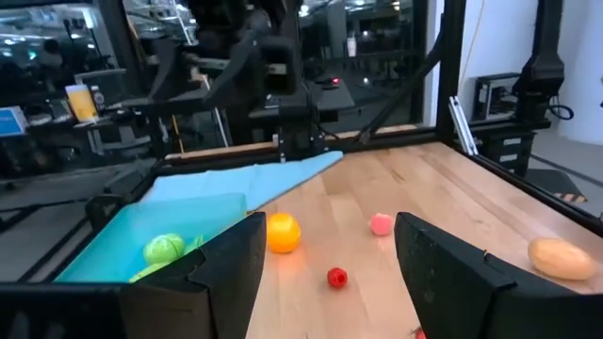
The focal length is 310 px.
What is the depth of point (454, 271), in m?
0.07
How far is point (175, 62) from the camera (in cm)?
32.4
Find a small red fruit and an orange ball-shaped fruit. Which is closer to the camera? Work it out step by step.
Small red fruit: at (335, 276), depth ~ 35.7 cm
Orange ball-shaped fruit: at (284, 232), depth ~ 41.7 cm
Comparison: 35.7 < 41.7
Answer: small red fruit
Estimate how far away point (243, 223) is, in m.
0.09
